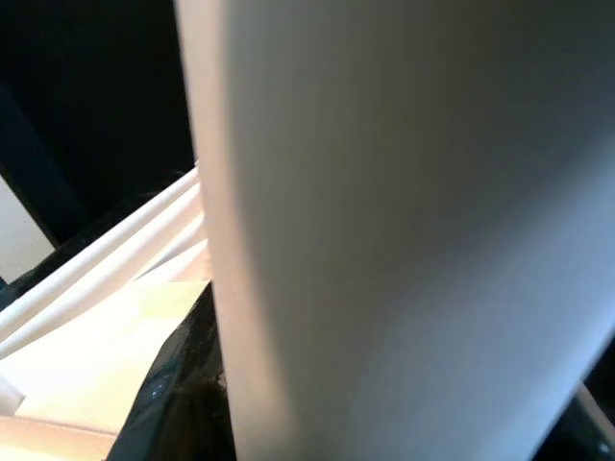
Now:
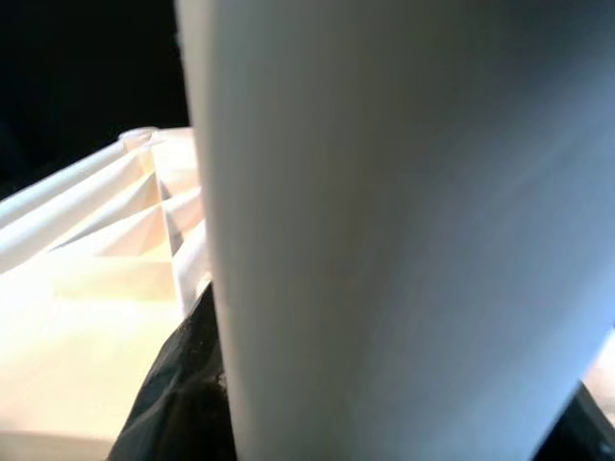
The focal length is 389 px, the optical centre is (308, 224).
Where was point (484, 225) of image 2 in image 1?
out of view
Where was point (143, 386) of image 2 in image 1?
on the gripper
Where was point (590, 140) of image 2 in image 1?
out of view
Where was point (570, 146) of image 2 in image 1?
out of view
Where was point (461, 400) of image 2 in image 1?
out of view
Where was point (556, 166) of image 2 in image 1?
out of view
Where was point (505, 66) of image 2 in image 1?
out of view
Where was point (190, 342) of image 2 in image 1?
on the gripper
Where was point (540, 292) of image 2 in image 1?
out of view
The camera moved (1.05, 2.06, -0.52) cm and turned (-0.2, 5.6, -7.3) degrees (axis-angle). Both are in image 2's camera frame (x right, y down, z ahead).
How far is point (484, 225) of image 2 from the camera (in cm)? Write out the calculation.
Match in image 1: out of view, so can't triangulate
Estimated depth ≈ 5.6 cm
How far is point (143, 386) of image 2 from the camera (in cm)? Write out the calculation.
Match in image 1: it moves with the camera, so can't triangulate
Estimated depth ≈ 6.2 cm
